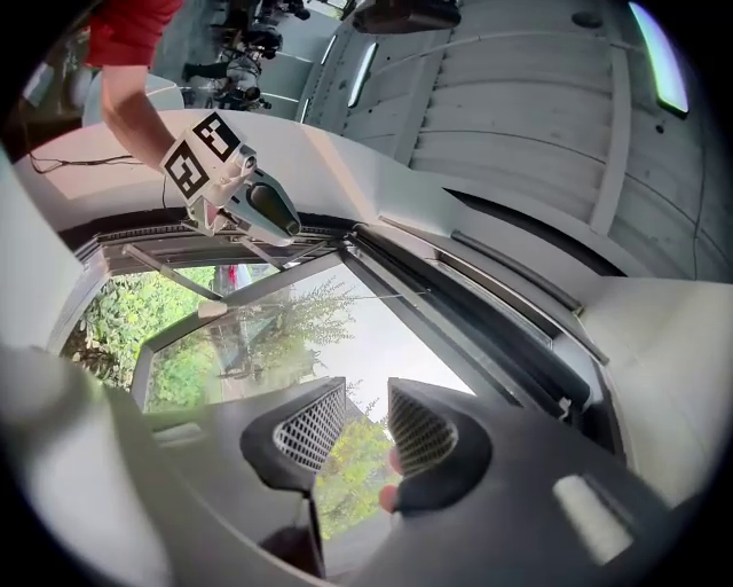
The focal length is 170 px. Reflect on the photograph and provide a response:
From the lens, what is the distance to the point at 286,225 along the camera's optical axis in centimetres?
22.7

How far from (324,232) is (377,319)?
304mm

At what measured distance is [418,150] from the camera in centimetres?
137.6

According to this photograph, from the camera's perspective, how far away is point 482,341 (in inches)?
9.89

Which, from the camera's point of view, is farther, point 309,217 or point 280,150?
point 309,217

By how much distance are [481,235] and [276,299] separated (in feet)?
3.25

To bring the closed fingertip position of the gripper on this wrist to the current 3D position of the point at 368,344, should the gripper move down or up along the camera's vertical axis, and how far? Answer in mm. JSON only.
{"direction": "down", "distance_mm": 51}

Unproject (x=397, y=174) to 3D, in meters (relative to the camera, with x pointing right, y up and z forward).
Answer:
(0.112, 0.418, 0.528)

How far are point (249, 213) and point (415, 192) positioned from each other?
0.63 metres

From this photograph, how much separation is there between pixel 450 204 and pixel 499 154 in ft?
2.44

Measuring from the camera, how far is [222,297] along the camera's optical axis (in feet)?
1.42

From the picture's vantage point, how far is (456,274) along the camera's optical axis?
916 mm

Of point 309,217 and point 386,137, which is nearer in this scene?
point 309,217

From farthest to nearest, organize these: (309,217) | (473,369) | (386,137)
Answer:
1. (386,137)
2. (309,217)
3. (473,369)

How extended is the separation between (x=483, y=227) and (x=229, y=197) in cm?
104.0

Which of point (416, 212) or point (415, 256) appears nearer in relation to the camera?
point (415, 256)

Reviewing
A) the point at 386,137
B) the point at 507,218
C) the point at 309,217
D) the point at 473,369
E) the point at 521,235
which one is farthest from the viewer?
the point at 386,137

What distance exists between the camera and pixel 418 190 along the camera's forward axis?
0.61 meters

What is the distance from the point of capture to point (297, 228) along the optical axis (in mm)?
238

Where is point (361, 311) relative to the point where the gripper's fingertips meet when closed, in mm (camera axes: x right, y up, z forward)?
(-4, 14, 314)

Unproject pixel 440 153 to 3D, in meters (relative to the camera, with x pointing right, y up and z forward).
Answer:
(0.654, 1.245, 1.203)

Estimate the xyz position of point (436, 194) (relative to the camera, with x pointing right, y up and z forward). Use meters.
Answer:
(0.313, 0.443, 0.670)

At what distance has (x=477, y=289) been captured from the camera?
2.696 ft

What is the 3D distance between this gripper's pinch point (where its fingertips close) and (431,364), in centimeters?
24.8

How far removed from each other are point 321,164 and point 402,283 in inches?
15.15

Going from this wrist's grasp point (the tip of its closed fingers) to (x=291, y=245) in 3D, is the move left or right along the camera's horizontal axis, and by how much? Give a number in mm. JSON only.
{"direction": "left", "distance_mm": 212}

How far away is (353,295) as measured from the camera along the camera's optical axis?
0.46 meters
